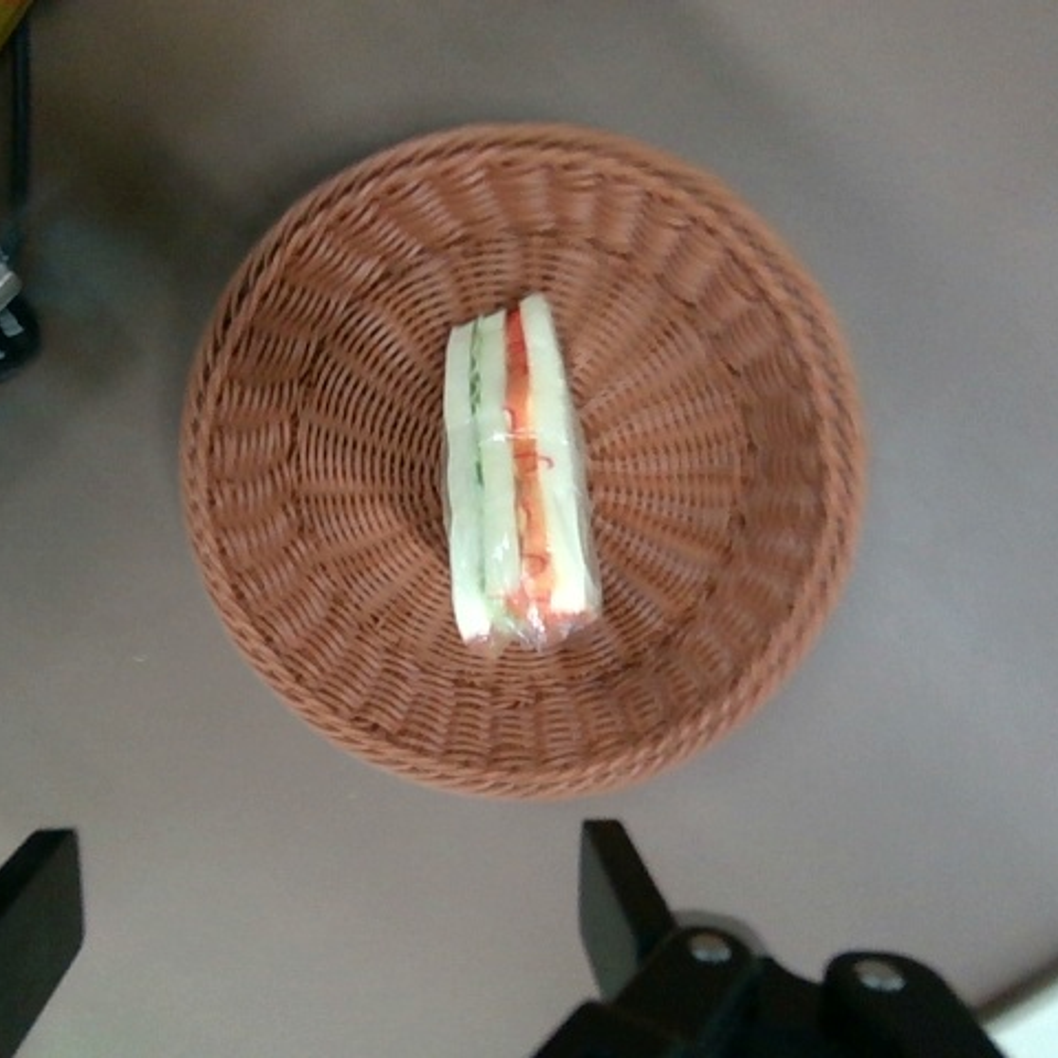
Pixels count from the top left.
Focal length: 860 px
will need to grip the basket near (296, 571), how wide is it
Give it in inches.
11.5
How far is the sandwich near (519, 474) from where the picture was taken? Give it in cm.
32.1
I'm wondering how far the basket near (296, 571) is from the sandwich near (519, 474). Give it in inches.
6.0
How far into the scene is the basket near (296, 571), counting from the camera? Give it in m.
0.425
